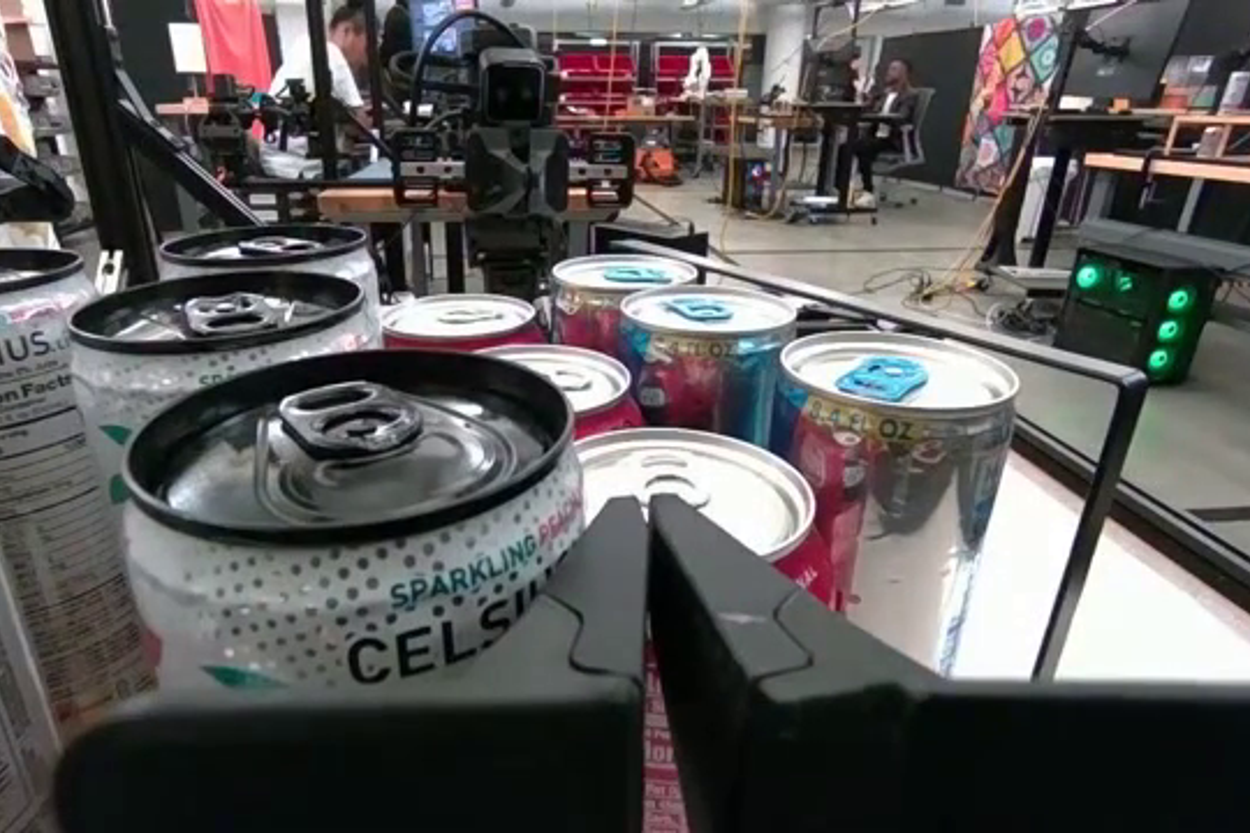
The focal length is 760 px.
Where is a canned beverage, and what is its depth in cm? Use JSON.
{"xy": [894, 415], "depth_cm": 15.8}
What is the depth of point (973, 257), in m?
4.645
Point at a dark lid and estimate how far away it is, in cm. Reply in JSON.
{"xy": [353, 447], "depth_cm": 10.7}
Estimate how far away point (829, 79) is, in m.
5.081
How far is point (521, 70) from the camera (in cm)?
57.6
